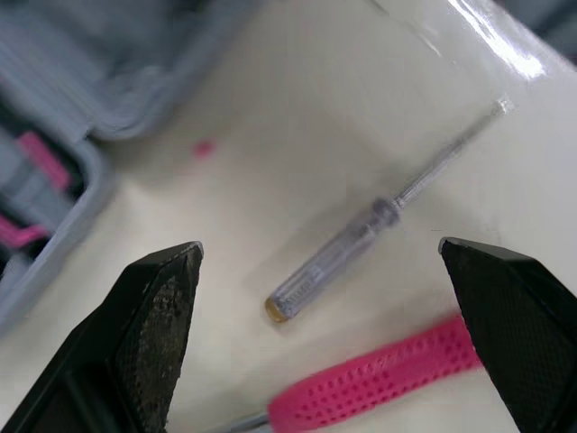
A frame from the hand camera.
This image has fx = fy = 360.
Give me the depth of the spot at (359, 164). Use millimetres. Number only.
149
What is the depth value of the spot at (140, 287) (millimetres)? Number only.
68
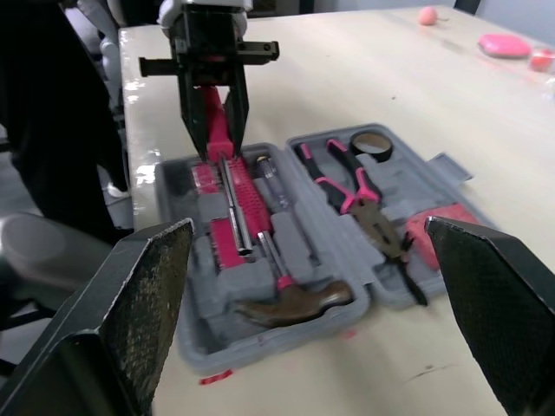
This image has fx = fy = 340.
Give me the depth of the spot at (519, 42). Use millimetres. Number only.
572
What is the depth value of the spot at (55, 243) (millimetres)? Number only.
349
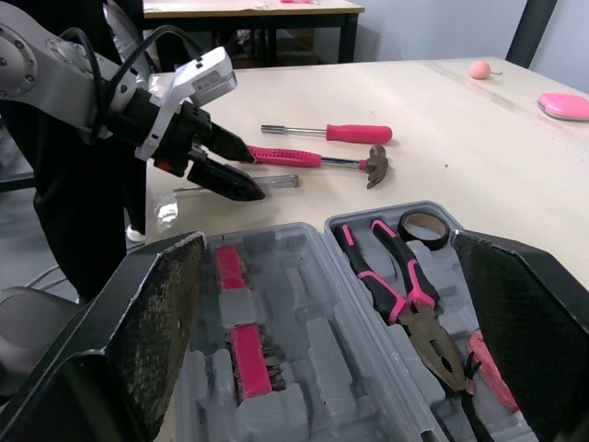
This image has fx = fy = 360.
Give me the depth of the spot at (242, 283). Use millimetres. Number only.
265
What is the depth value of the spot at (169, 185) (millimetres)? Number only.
381
